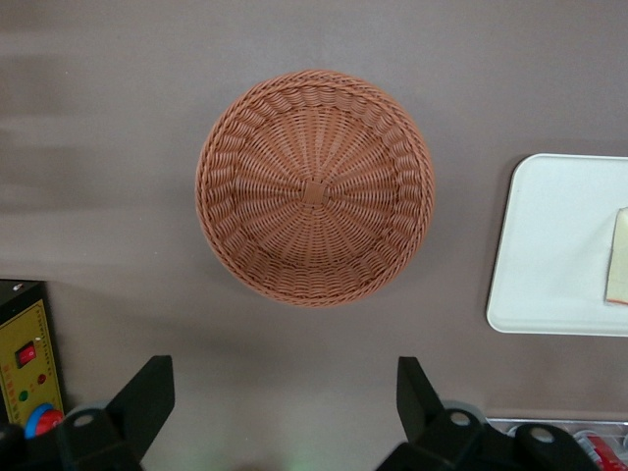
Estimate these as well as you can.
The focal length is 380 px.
The hand-frame displacement from the fingertips to the basket at [314, 186] is 1 centimetre right, 7 centimetres up and 35 centimetres forward.
